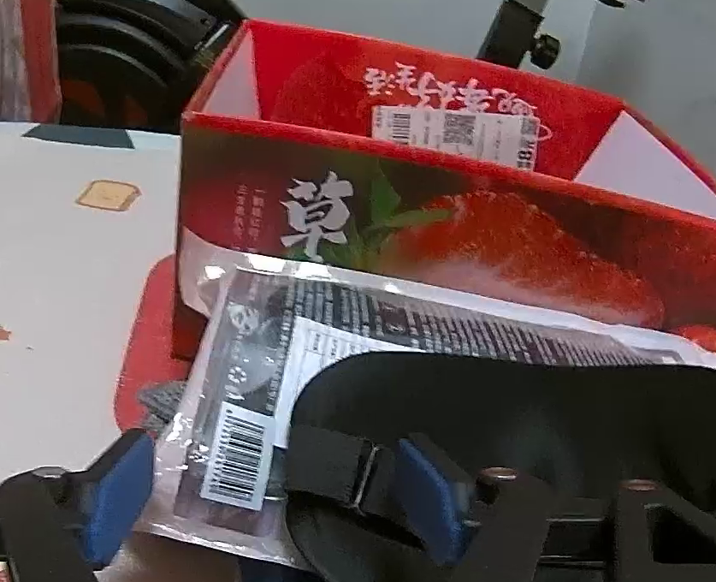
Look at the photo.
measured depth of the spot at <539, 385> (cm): 21
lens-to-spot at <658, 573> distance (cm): 7
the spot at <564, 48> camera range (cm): 118
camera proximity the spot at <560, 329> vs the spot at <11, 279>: spot at <560, 329>
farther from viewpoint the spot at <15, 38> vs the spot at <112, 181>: spot at <15, 38>
